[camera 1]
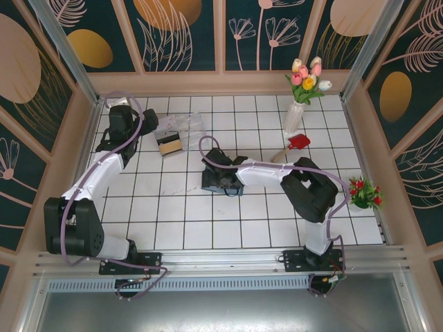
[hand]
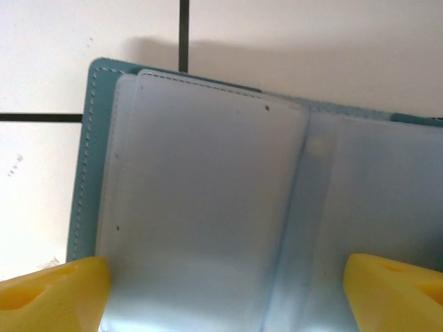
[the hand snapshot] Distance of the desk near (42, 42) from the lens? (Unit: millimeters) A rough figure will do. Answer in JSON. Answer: {"result_mm": 116}
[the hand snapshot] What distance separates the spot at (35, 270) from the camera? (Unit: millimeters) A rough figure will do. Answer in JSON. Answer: {"result_mm": 129}
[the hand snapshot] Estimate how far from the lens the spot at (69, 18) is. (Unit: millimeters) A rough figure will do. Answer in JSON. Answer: {"result_mm": 112}
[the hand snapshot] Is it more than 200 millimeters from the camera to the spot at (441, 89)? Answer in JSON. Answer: {"result": false}
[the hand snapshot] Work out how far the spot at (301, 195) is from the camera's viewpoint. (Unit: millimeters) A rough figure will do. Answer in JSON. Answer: {"result_mm": 87}
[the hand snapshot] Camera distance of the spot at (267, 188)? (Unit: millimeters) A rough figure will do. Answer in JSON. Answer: {"result_mm": 86}
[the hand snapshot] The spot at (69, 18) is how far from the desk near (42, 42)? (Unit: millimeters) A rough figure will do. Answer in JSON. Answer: {"result_mm": 17}
